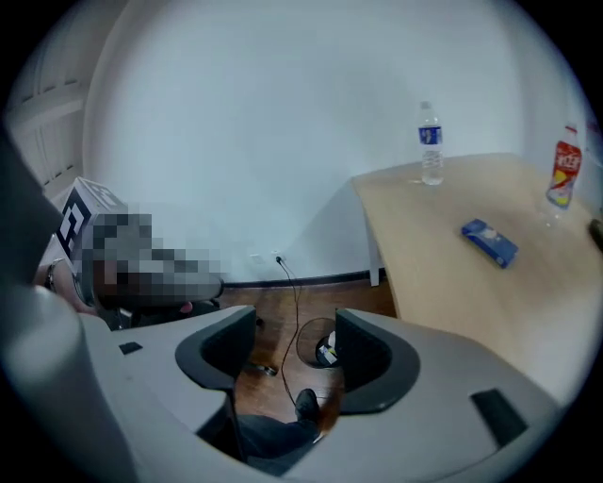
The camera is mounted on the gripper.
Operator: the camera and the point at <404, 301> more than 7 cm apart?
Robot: Yes.
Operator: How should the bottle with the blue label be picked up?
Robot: Grip it gently around the middle and keep it upright so that the thin plastic isn't crushed.
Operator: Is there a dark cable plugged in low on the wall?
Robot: Yes, there is.
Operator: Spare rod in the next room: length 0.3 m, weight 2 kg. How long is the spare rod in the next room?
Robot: The spare rod is 0.3 m long.
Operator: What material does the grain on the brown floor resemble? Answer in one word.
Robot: Wood
